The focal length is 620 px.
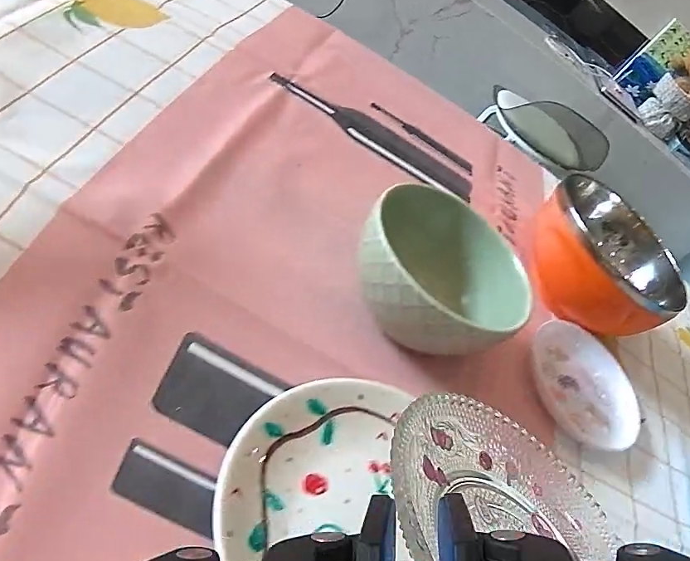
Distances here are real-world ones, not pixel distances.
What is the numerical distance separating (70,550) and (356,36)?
149.3cm

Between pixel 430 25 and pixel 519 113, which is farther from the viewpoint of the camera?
pixel 430 25

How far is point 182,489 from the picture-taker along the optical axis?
0.689 ft

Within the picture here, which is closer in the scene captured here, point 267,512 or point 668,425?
point 267,512

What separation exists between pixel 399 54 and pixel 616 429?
1.317m

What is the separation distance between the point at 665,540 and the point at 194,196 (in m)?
0.344

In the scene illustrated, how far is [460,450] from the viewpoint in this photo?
7.25 inches

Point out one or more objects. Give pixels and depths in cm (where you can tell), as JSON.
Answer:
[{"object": "pink mat", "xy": [90, 274], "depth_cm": 25.0}, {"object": "green bowl", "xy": [447, 274], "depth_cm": 34.6}, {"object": "clear patterned glass plate", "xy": [505, 473]}, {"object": "orange steel-lined bowl", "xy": [604, 257]}, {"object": "small white printed plate", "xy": [588, 382], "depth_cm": 38.2}]

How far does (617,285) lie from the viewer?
35.6cm

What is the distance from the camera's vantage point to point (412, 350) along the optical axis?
31.9 cm

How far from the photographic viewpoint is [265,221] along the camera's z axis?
1.070 feet

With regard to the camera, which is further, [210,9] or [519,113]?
[519,113]

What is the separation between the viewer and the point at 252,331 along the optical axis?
0.274 m

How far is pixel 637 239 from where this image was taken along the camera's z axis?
1.429 ft

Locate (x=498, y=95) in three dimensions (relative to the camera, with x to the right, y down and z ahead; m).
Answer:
(0.343, -0.436, 1.361)

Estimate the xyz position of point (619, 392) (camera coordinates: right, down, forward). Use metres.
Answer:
(0.182, 0.073, 0.380)

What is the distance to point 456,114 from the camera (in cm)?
55.6

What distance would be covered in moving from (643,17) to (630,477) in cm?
156.2
